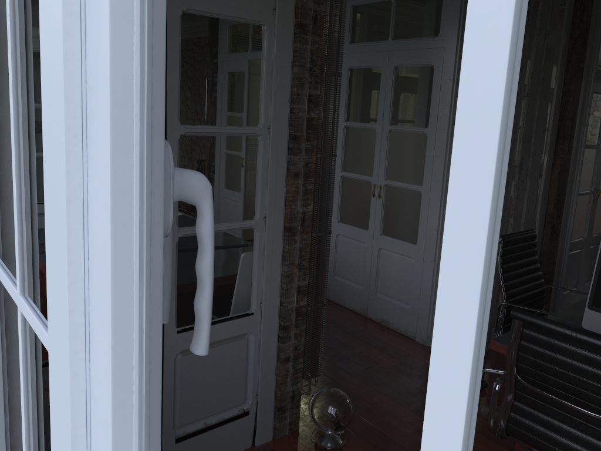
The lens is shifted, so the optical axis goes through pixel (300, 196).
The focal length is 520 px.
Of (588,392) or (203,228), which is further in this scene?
(588,392)

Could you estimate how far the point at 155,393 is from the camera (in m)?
0.42

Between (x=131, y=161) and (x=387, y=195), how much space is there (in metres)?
3.85

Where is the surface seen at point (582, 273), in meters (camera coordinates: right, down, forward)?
(2.61, 0.72, 4.81)

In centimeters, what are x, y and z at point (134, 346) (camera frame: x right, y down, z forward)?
(-13, 12, 40)

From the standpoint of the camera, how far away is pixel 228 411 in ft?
8.30

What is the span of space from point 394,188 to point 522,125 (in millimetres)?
1025

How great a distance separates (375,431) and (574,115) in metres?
2.86

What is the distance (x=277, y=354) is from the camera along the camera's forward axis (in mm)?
2654

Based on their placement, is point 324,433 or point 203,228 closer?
point 203,228

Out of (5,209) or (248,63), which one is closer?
(5,209)

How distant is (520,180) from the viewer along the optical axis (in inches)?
149

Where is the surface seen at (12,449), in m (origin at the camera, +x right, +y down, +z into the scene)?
(-0.65, 0.57, 1.17)

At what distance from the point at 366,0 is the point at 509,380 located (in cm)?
313

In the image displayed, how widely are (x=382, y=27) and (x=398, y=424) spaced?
2842 mm

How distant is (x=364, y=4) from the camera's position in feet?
13.8

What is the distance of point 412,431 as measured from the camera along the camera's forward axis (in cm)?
285

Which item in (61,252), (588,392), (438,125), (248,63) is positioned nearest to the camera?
(61,252)

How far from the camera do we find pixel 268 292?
2528 mm

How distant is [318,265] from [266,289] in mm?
313

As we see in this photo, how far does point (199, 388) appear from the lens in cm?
239

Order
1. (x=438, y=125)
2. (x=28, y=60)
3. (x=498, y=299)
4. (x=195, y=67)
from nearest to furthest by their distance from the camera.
(x=28, y=60) → (x=195, y=67) → (x=438, y=125) → (x=498, y=299)

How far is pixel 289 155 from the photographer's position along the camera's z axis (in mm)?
2480
